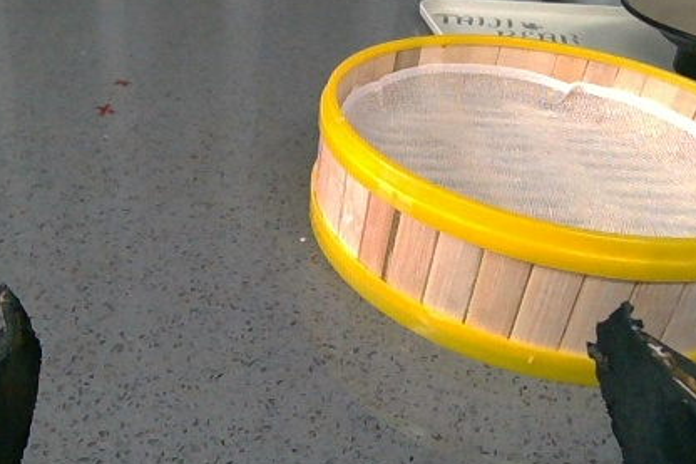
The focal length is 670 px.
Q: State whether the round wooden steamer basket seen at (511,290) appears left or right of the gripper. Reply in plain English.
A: Right!
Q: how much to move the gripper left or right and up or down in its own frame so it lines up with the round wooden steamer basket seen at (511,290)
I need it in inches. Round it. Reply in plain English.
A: It's 3 in right and 3 in down in the gripper's frame.
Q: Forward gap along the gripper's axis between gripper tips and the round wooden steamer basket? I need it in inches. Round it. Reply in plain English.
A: About 5 in.
